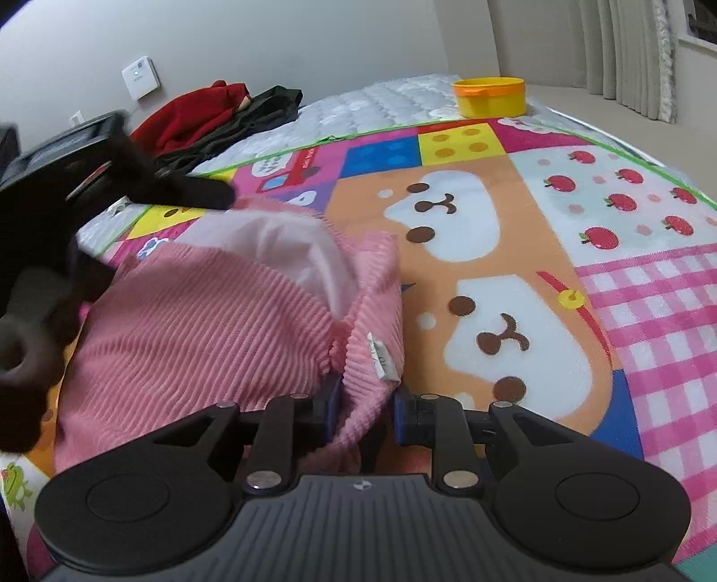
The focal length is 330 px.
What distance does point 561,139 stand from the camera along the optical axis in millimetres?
307

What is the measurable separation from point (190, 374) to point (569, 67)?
1.64 metres

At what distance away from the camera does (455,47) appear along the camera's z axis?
2.998ft

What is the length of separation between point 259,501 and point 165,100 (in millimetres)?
1440

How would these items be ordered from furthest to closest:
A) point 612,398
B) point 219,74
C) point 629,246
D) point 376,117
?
point 219,74 > point 376,117 > point 629,246 > point 612,398

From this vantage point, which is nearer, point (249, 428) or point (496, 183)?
point (249, 428)

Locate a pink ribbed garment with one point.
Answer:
[215,323]

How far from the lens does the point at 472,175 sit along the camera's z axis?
1.001ft

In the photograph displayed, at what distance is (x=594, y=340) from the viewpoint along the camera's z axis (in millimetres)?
152

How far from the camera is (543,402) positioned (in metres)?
0.14

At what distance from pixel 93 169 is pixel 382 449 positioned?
17.4 centimetres

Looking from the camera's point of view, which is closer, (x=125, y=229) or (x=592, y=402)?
(x=592, y=402)

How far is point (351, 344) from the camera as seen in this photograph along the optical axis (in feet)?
0.44

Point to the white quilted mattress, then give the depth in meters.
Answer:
[381, 103], 0.676 meters

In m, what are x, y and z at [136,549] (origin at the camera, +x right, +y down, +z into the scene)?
(-0.035, 0.038, 0.032)

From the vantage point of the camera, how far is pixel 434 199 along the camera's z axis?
0.29m

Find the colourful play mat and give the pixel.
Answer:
(515,250)

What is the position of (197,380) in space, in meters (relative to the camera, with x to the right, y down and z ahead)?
(-0.060, 0.028, 0.109)

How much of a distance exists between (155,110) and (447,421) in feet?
4.80

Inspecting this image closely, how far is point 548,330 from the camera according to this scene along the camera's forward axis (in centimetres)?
16.8
